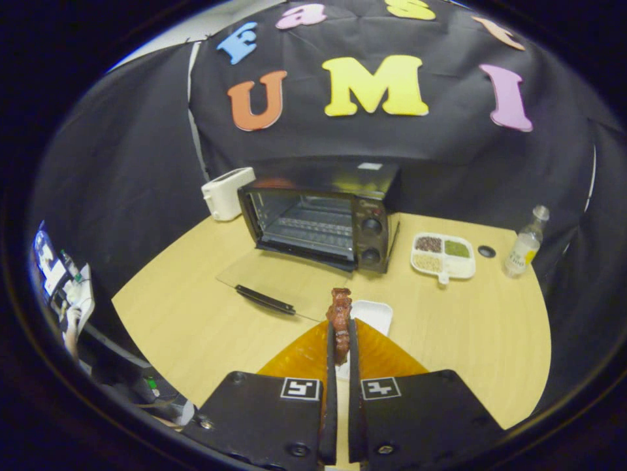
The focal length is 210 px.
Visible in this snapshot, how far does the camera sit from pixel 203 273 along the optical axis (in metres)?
0.514

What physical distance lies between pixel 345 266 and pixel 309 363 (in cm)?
35.5

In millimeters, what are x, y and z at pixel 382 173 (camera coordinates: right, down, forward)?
(155, -167, 448)

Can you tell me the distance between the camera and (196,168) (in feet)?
3.360

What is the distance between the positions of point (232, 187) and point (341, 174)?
444 millimetres

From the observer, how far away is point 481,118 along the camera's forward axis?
1.257ft

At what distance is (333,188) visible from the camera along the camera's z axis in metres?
0.372

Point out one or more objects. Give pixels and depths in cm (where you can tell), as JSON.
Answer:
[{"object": "toaster oven", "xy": [324, 220], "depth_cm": 58.0}, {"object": "wooden table", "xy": [181, 320], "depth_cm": 36.4}, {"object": "small white dish", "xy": [377, 313], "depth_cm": 31.7}, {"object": "food", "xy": [339, 320], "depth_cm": 13.2}, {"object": "small bottle", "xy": [526, 244]}]

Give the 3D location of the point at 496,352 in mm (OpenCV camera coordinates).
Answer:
(291, 226, 187)

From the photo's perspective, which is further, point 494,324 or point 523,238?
point 523,238

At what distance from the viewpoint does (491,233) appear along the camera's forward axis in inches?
18.79

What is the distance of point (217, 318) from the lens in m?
0.370

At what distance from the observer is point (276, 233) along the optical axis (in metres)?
0.552

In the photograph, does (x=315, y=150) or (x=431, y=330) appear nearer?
(x=431, y=330)

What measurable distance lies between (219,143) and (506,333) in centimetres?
127.4

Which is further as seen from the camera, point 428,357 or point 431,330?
point 431,330

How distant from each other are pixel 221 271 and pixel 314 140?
1.928 feet

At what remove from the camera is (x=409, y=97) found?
0.470 m
